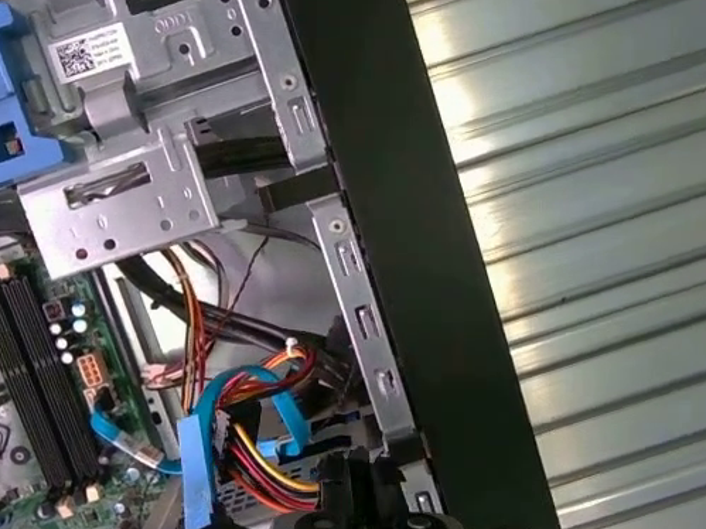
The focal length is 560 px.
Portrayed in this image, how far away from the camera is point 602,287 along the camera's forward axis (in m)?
0.368

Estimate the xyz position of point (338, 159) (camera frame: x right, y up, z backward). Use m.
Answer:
(-0.005, 0.033, -0.176)

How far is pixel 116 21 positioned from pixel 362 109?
85 mm

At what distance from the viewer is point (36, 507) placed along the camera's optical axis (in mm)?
339

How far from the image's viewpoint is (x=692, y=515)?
0.391m

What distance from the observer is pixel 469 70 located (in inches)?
13.64

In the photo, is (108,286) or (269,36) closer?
(269,36)

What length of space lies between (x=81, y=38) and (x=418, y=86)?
109 mm

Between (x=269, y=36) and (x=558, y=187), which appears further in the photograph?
(x=558, y=187)

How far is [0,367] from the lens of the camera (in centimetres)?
32.4

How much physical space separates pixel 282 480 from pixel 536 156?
10.46 inches

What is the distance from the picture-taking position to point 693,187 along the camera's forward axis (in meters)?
0.364

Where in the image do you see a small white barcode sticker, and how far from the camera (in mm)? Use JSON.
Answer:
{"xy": [89, 55], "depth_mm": 177}

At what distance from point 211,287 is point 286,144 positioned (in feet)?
0.567

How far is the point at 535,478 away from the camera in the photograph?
19.1 cm

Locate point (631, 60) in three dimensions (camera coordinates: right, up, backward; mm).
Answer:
(172, 126, -352)

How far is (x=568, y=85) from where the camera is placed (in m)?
0.352

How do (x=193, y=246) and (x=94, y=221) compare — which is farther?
(x=193, y=246)
